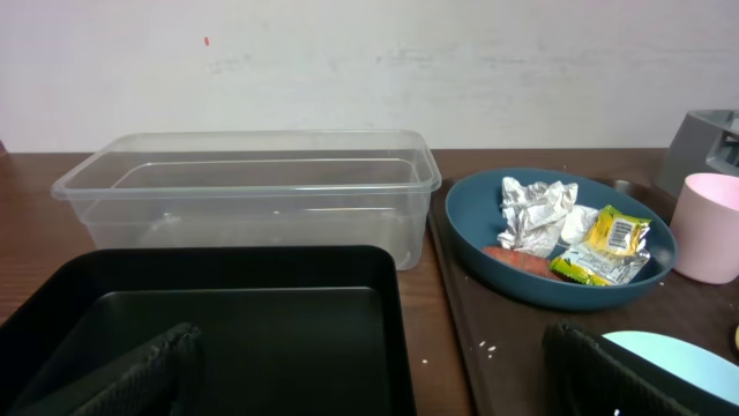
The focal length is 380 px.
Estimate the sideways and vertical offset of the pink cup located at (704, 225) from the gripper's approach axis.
right 28.6cm and down 8.1cm
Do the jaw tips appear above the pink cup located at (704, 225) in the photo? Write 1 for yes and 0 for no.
0
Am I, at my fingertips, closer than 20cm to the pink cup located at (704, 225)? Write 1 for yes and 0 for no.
0
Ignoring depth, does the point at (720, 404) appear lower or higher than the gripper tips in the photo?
lower
